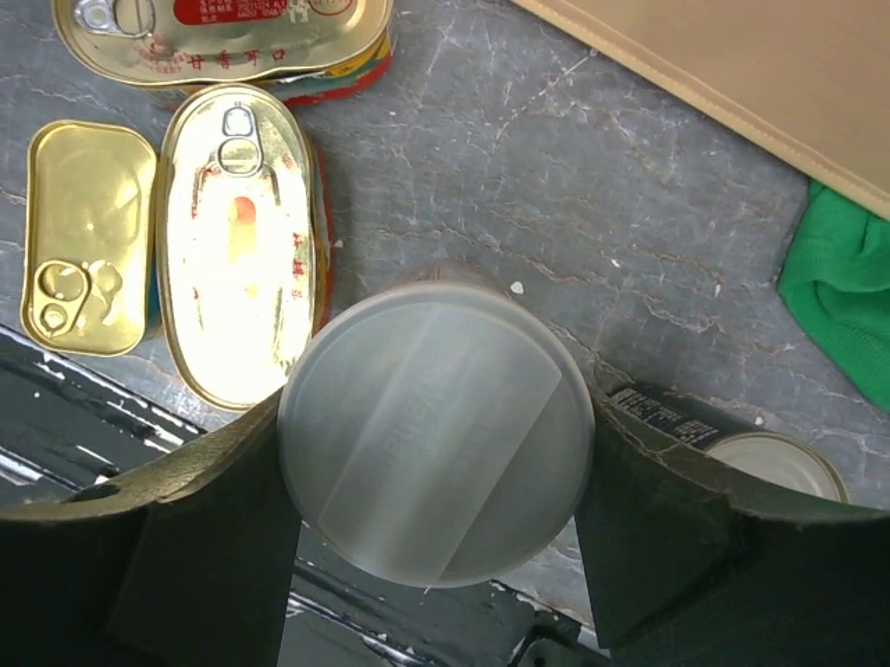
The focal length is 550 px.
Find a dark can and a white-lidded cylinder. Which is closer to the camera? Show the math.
Dark can: at (689, 414), depth: about 23.0 cm
White-lidded cylinder: at (435, 439), depth: about 11.2 cm
Compare the depths: 11.2 < 23.0
Answer: white-lidded cylinder
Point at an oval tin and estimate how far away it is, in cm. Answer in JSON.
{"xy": [239, 243], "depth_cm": 24.6}
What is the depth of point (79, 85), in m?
0.276
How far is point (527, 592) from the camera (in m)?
0.310
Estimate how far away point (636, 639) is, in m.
0.095
